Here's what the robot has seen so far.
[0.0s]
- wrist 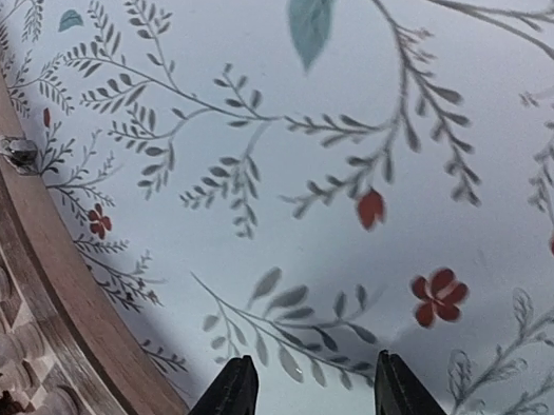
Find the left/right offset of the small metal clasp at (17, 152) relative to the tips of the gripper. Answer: 13.9 cm left
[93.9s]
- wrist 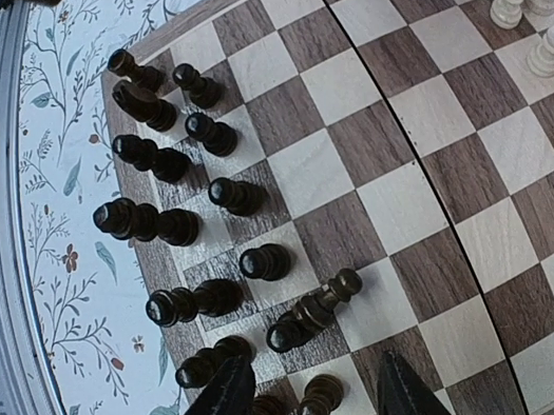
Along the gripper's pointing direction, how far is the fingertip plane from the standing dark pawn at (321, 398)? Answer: Approx. 1.2 cm
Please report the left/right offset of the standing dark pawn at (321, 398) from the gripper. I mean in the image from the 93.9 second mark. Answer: 0.3 cm right
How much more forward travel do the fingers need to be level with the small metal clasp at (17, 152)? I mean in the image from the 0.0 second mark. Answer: Approx. 6.4 cm
